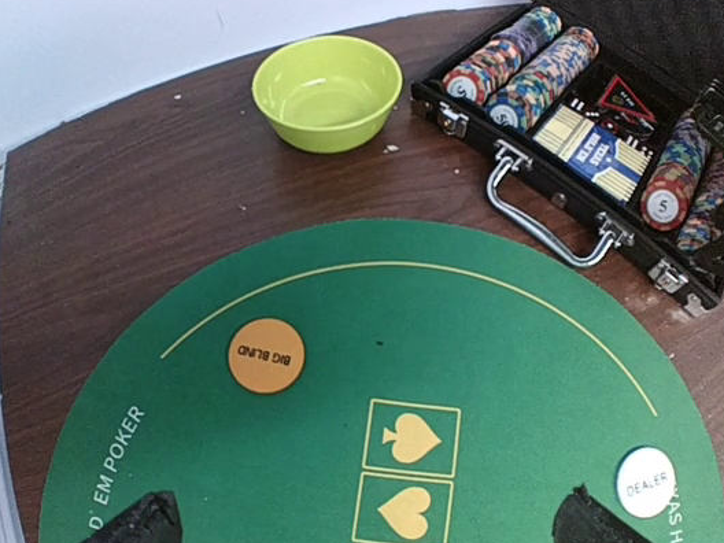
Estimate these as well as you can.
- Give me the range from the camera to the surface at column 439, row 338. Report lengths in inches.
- roughly 11.5 inches
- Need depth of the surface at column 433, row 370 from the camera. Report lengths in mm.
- roughly 282 millimeters
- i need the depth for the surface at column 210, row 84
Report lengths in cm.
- roughly 40.3 centimeters
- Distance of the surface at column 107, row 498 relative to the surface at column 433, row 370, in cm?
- roughly 23.0 centimeters
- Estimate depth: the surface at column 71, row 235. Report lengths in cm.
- roughly 33.1 centimeters
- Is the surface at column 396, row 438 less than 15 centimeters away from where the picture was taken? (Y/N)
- N
